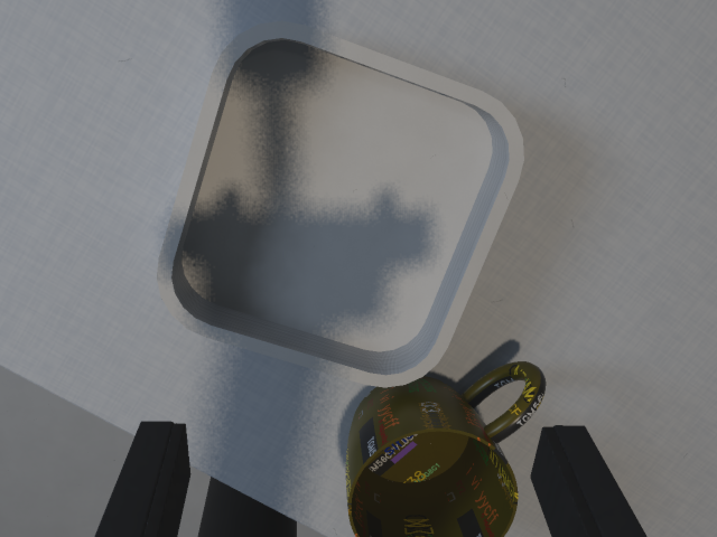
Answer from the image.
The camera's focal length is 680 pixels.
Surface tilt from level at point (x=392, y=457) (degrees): 0
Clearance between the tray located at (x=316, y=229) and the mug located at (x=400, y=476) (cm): 0.6
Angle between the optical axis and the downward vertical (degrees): 18
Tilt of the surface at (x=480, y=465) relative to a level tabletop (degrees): 83
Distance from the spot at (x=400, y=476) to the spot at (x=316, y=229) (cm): 15.7
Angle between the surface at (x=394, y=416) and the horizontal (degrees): 88
